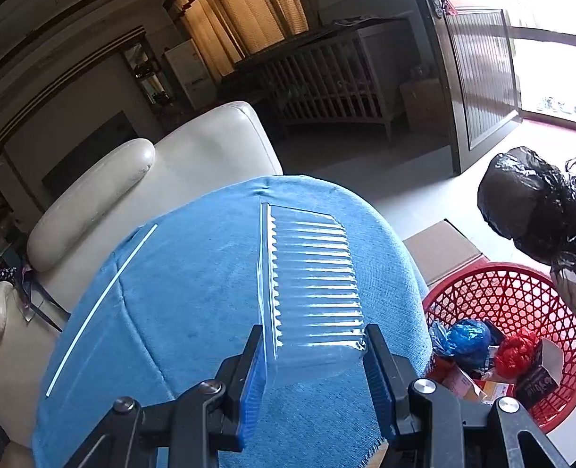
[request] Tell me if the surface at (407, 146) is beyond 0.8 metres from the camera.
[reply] Yes.
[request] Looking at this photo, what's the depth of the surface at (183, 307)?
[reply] 45 centimetres.
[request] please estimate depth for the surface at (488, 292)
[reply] 34 centimetres.
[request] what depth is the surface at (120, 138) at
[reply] 394 centimetres.
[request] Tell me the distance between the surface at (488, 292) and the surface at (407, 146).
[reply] 172 centimetres.
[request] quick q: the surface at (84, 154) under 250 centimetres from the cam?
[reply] No.
